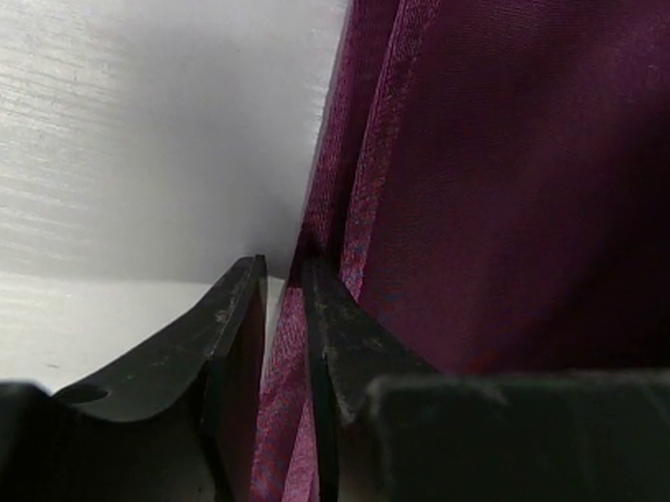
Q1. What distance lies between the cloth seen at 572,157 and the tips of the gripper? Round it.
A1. 3 in.

